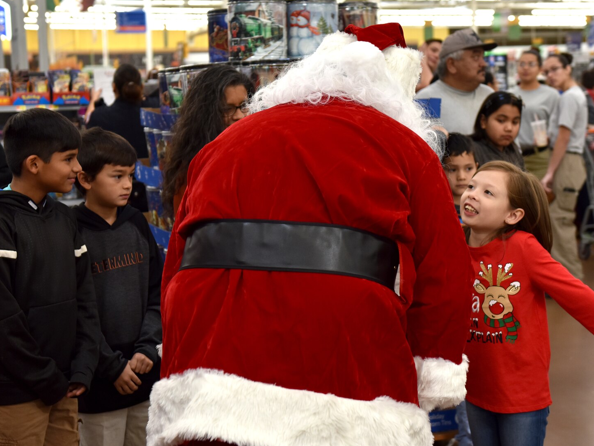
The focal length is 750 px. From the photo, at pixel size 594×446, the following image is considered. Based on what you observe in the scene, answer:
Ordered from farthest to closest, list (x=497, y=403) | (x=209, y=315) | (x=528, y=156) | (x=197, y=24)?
1. (x=197, y=24)
2. (x=528, y=156)
3. (x=497, y=403)
4. (x=209, y=315)

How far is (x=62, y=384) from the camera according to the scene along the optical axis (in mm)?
1993

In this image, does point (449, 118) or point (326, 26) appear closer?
point (326, 26)

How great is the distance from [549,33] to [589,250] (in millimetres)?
22948

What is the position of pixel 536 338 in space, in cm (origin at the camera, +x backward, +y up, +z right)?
(-220, -33, 68)

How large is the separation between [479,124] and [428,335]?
6.67 ft

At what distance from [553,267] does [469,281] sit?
0.66 m

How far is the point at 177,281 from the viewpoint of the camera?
1.61 metres

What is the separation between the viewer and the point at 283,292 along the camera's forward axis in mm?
1483

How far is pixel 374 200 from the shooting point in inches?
59.8

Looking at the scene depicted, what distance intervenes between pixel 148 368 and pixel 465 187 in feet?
4.72

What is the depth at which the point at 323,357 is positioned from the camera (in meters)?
1.49

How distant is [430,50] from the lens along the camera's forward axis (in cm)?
601

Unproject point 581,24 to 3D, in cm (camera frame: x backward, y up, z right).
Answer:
(-2600, 679, 968)

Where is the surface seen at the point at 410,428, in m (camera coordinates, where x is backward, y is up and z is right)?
(-1.52, -0.41, 0.23)

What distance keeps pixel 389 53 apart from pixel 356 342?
2.66 feet

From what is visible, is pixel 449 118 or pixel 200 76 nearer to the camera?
pixel 200 76

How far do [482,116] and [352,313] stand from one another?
219 cm

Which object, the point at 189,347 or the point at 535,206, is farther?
the point at 535,206

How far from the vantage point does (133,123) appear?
5034 mm

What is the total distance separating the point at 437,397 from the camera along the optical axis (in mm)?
1612

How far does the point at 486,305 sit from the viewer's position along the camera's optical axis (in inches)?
86.9

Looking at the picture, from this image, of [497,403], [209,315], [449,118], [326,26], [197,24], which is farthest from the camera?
[197,24]
